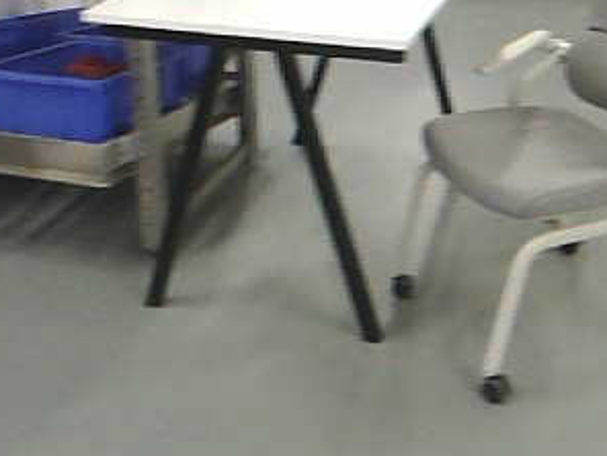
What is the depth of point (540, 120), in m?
2.30
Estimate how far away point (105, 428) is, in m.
2.06
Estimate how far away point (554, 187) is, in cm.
199.3
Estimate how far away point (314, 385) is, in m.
2.11
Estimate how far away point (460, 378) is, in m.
2.18
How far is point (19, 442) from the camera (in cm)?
202.2
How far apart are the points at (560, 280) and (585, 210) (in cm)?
15.9
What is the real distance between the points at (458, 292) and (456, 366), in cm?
27.7
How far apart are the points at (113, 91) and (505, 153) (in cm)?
96.5
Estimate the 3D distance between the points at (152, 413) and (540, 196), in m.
0.92
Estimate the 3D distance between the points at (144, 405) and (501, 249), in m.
0.99
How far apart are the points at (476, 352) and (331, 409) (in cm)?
39.6
